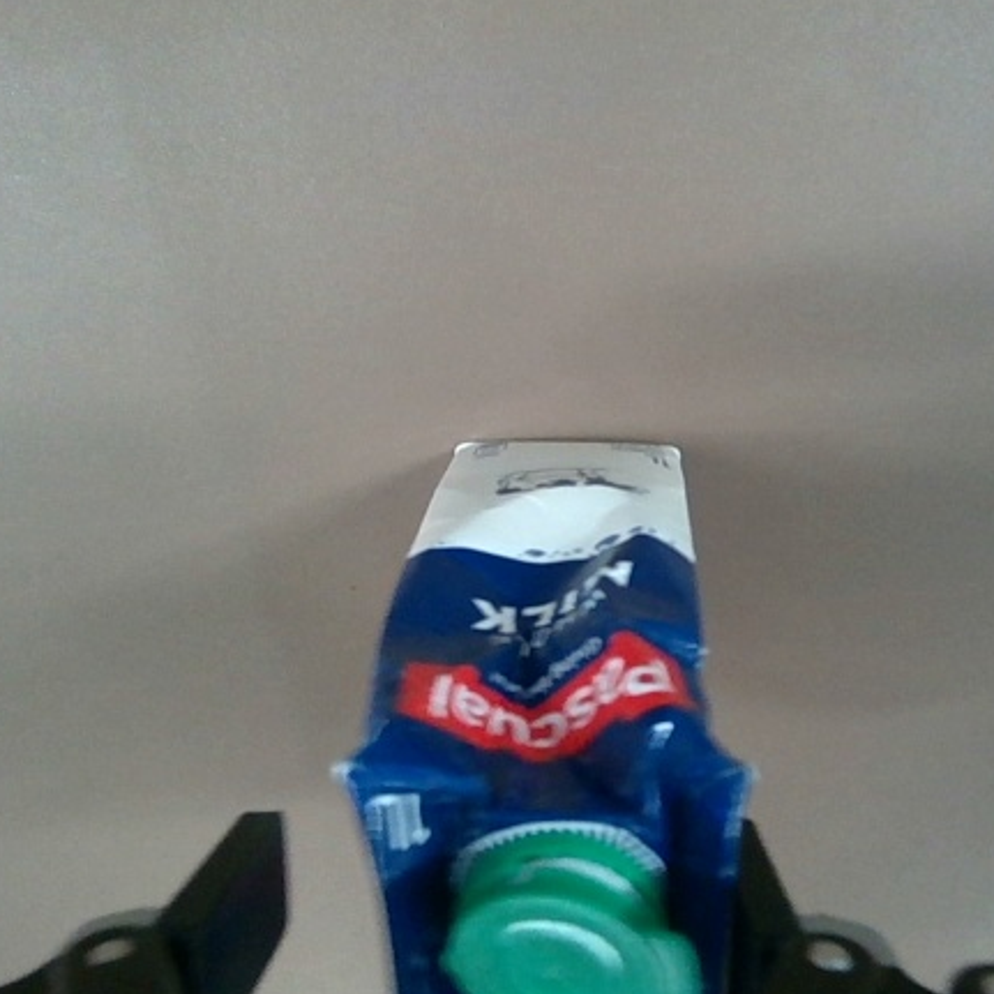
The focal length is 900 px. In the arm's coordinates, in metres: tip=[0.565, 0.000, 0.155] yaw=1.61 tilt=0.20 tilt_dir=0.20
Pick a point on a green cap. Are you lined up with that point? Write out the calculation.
Green cap: pixel (561, 946)
Where the gripper would land: (505, 854)
Gap right in the image ≈ 0.009 m
Gap up in the image ≈ 0.014 m, ignoring height (the point only appears below the landing spot because of the viewpoint)
Image right, in the arm's axes = (cos(yaw), sin(yaw)) = (cos(1.61), sin(1.61)) = (-0.039, 0.999)
Image up, in the arm's axes = (-sin(yaw), cos(yaw)) = (-0.999, -0.039)
Move = gap right × image right + gap up × image up = 0.009 × (-0.039, 0.999) + 0.014 × (-0.999, -0.039) = (-0.014, 0.008) m
Target = tip + move = (0.565, 0.000) + (-0.014, 0.008) = (0.551, 0.008) m
Distance to move = √((-0.014)² + 0.008²) = 0.016 m
Lined up (within 0.02 m)? 0.016 < 0.02, so yes
